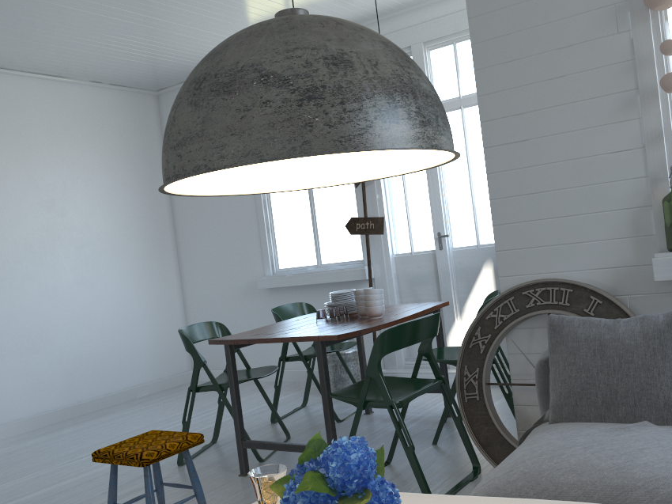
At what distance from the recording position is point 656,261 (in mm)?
3333

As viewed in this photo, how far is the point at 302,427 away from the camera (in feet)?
19.1

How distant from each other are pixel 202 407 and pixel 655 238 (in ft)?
16.4

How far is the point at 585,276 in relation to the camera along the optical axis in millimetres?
3697

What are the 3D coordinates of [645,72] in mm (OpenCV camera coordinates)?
(1540, -893, 3442)

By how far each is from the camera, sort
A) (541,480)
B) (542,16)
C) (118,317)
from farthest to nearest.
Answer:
1. (118,317)
2. (542,16)
3. (541,480)

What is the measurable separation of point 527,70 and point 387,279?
3.64m

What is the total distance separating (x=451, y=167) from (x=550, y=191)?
3.00 metres

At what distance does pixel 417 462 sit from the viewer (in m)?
3.73

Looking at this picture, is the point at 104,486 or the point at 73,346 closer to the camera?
the point at 104,486

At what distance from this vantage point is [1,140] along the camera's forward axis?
7.23m

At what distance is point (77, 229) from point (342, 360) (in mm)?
3450

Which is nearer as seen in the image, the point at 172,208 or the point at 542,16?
the point at 542,16

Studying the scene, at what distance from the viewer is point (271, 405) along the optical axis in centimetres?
557

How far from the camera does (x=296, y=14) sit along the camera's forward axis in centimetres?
139

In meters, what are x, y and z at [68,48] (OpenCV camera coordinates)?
(-2.59, -1.96, 6.89)

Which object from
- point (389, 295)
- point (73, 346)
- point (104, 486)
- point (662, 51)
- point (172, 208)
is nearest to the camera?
point (662, 51)

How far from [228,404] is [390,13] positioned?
4.11m

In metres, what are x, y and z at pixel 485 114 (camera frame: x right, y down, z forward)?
(0.85, -0.78, 3.96)

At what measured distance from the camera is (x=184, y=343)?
5.09 metres

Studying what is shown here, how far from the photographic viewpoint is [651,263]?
3.50m

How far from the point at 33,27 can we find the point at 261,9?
78.0 inches

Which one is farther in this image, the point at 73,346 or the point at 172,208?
the point at 172,208
